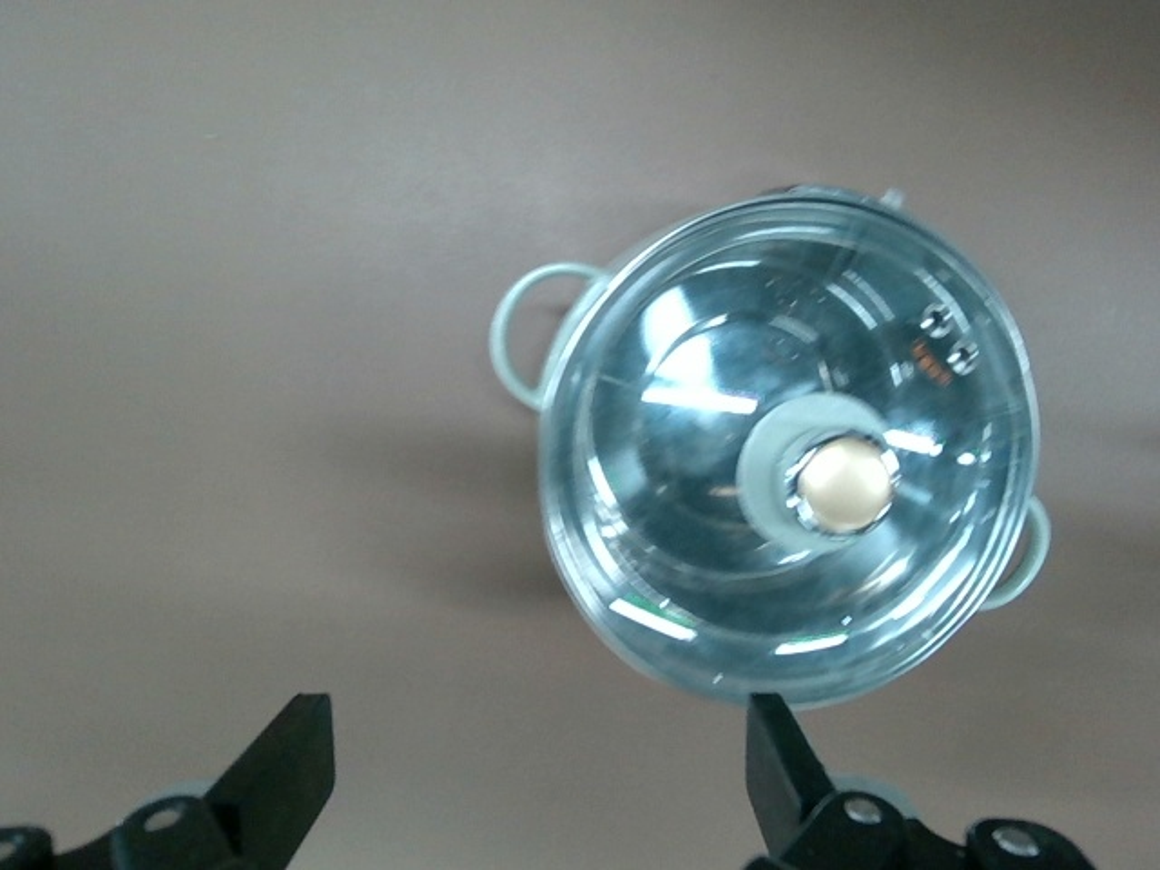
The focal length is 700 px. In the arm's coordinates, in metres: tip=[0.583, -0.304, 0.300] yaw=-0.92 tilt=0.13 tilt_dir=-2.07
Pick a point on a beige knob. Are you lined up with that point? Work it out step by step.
Beige knob: pixel (847, 475)
Going straight down, the gripper lands at: (543, 498)
Error right in the picture ~ 0.120 m
Error up in the picture ~ 0.023 m
Picture right, in the arm's axes = (cos(yaw), sin(yaw)) = (cos(-0.92), sin(-0.92)) = (0.606, -0.796)
Picture up, in the arm's axes = (-sin(yaw), cos(yaw)) = (0.796, 0.606)
Move = error right * picture right + error up * picture up = 0.120 * (0.606, -0.796) + 0.023 * (0.796, 0.606) = (0.091, -0.082) m
Target = tip + move = (0.583, -0.304) + (0.091, -0.082) = (0.674, -0.386) m
Length of the move = sqrt(0.091**2 + (-0.082)**2) = 0.122 m
Lined up (within 0.02 m)? 0.122 >= 0.02, so no
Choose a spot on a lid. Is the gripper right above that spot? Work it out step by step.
Lid: pixel (791, 430)
Going straight down, the gripper lands at: (543, 498)
Error right in the picture ~ 0.103 m
Error up in the picture ~ 0.038 m
Picture right, in the arm's axes = (cos(yaw), sin(yaw)) = (cos(-0.92), sin(-0.92)) = (0.606, -0.796)
Picture up, in the arm's axes = (-sin(yaw), cos(yaw)) = (0.796, 0.606)
Move = error right * picture right + error up * picture up = 0.103 * (0.606, -0.796) + 0.038 * (0.796, 0.606) = (0.093, -0.059) m
Target = tip + move = (0.583, -0.304) + (0.093, -0.059) = (0.676, -0.363) m
Length of the move = sqrt(0.093**2 + (-0.059)**2) = 0.110 m
Lined up (within 0.02 m)? 0.110 >= 0.02, so no
